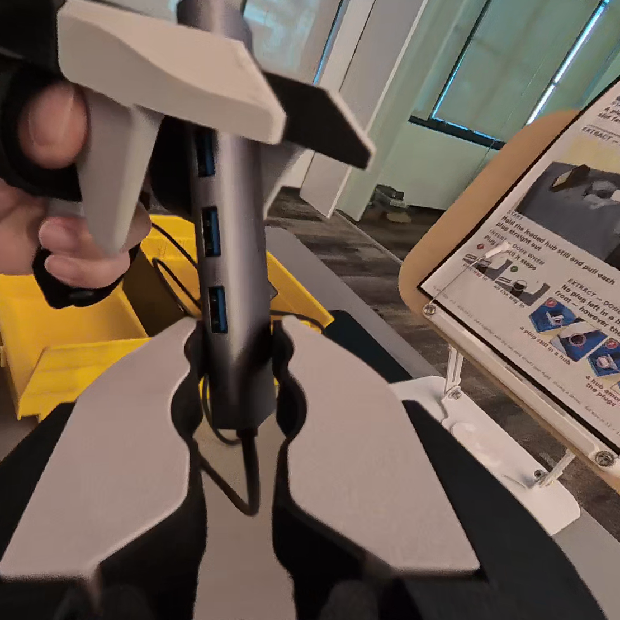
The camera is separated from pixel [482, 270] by 19.1 inches.
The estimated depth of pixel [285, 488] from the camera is 2.9 inches.
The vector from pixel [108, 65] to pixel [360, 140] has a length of 2.5 inches.
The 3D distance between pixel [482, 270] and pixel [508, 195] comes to 3.1 inches.
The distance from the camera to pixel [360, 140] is 5.0 inches.
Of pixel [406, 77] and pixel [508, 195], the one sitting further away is pixel [406, 77].
